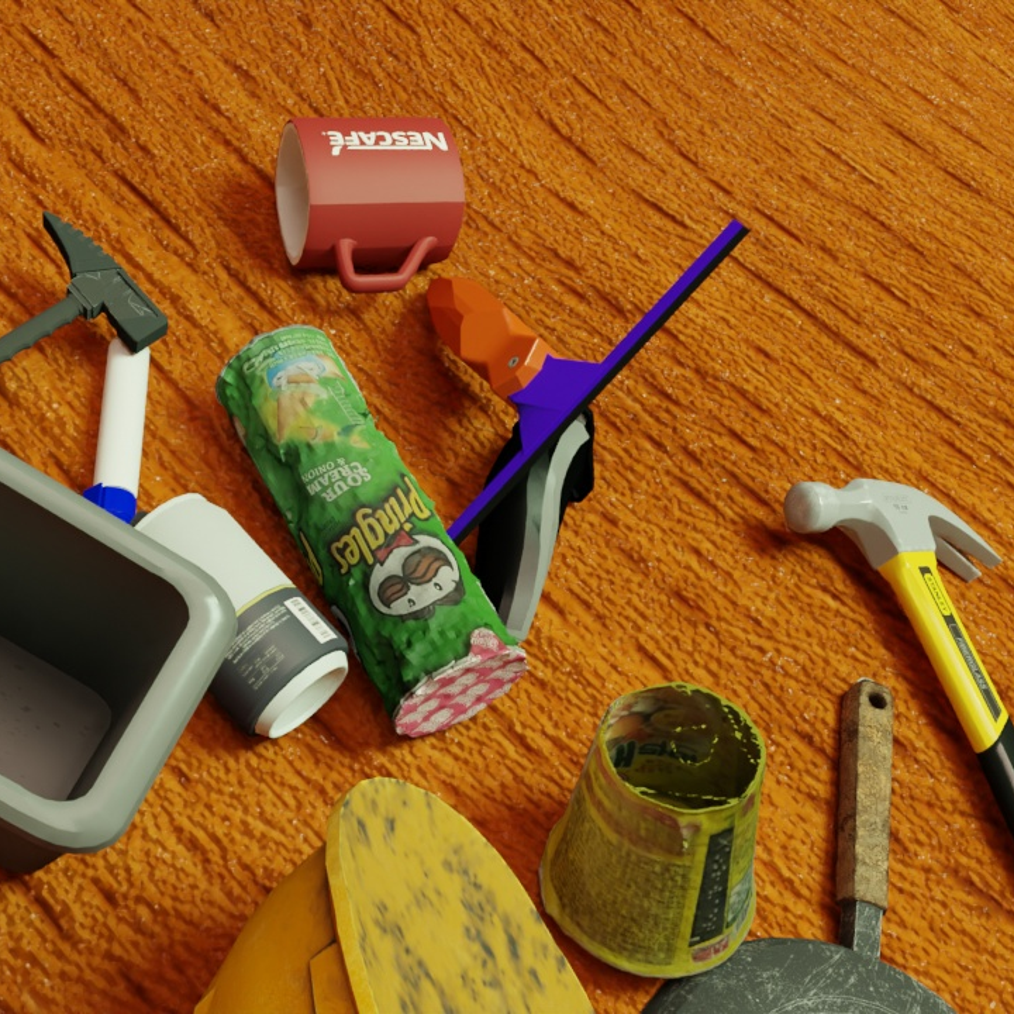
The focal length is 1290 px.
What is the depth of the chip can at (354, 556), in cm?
65.9
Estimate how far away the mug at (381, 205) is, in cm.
79.0
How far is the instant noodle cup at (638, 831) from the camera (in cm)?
57.1
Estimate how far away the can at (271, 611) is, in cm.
62.5
